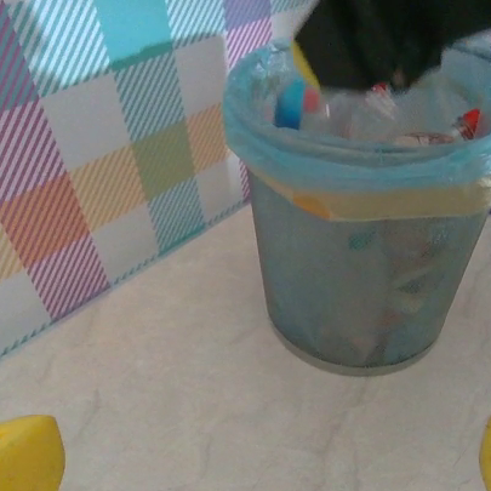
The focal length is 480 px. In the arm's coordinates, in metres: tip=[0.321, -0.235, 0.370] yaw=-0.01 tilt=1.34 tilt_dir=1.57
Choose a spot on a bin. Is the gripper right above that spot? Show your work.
Bin: at (335, 241)
Spot straight below the gripper: below the image
Gap right in the image ≈ 0.048 m
Gap up in the image ≈ 0.262 m
Image right, in the arm's axes = (cos(yaw), sin(yaw)) = (cos(-0.01), sin(-0.01)) = (1.000, -0.010)
Image up, in the arm's axes = (-sin(yaw), cos(yaw)) = (0.010, 1.000)
Move = gap right * image right + gap up * image up = 0.048 * (1.000, -0.010) + 0.262 * (0.010, 1.000) = (0.051, 0.262) m
New position = tip + move = (0.321, -0.235) + (0.051, 0.262) = (0.372, 0.027) m
Distance to move = sqrt(0.051^2 + 0.262^2) = 0.267 m
Lined up (within 0.02 m)? 0.267 >= 0.02, so no
